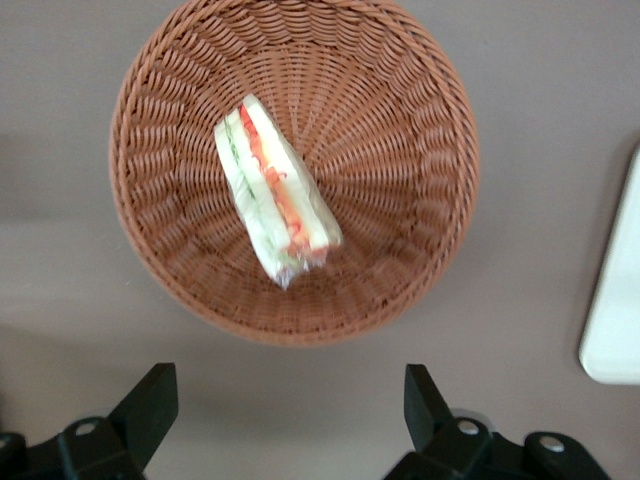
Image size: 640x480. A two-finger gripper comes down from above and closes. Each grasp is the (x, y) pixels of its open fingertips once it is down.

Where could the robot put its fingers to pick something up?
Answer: [[236, 241], [325, 184]]

